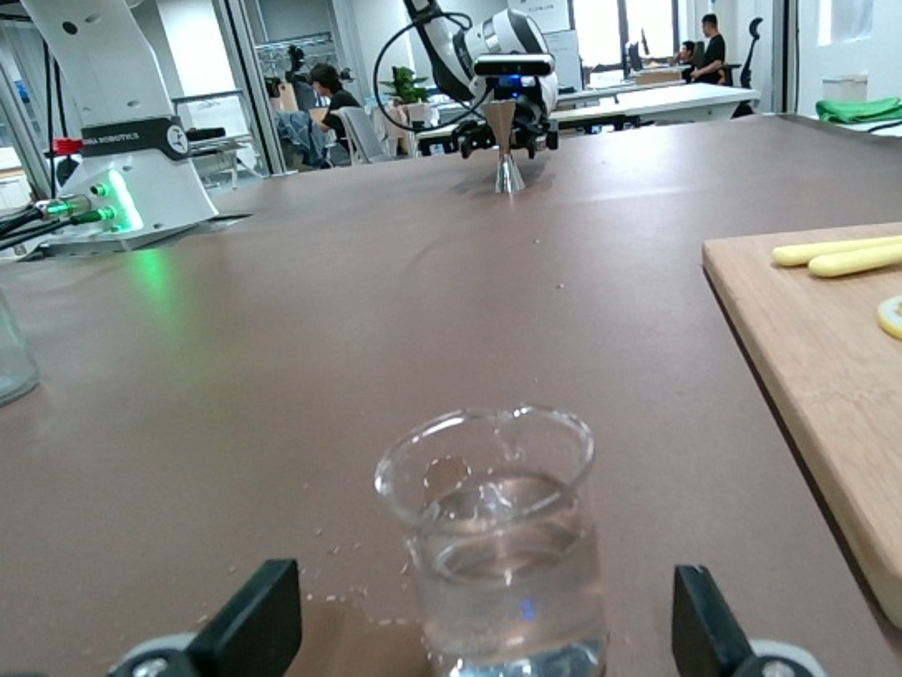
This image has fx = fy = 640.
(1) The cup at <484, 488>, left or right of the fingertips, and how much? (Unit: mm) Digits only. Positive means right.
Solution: -6
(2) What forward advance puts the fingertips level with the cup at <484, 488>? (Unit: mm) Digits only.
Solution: 66
